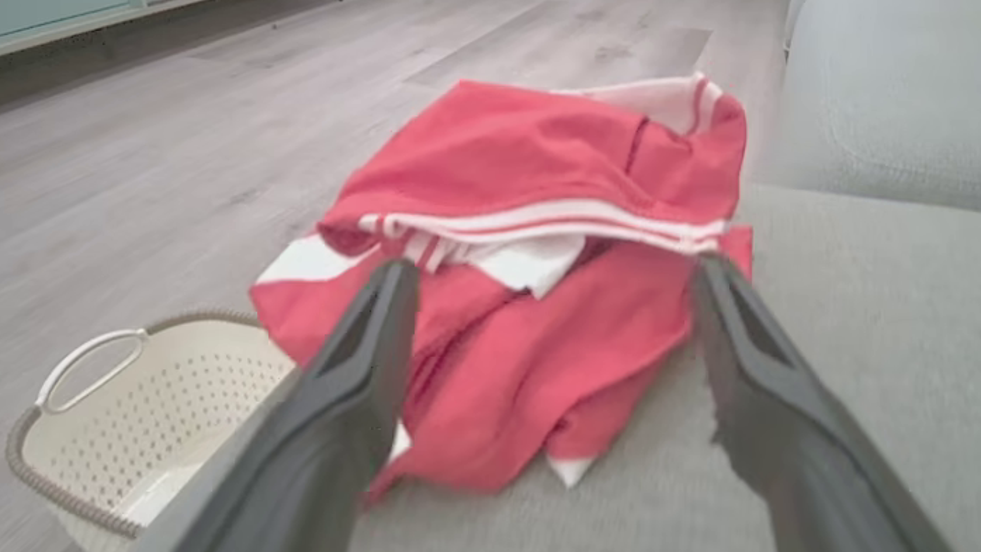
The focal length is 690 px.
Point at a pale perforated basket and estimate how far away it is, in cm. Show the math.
Pixel: (108, 445)
Edges: (50, 504), (225, 312)
Size in pixels = √((225 - 50)² + (504 - 312)²) = 260 px
Actual size ≈ 24.0 cm
Depth = focal length · actual size / size in pixels = 690 · 24.0 / 260 = 63.7 cm
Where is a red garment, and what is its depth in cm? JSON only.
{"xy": [546, 193], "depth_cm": 29.4}
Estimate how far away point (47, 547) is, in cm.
64.4
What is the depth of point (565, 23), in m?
2.518
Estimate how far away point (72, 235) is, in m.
1.149
